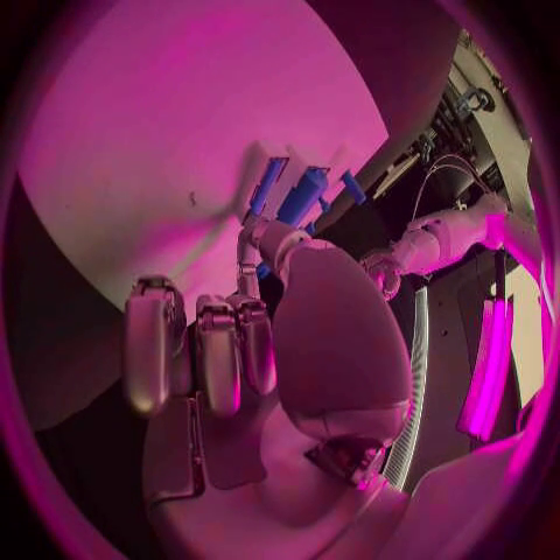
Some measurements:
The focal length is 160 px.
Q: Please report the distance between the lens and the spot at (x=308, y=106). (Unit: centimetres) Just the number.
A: 7.5
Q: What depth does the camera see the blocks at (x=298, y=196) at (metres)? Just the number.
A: 0.122
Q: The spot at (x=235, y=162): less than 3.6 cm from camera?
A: No
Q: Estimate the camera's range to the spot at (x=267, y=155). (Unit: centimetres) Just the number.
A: 8.4
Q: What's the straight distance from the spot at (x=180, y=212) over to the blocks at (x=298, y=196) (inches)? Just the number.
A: 3.5
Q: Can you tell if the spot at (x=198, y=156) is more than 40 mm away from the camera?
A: Yes
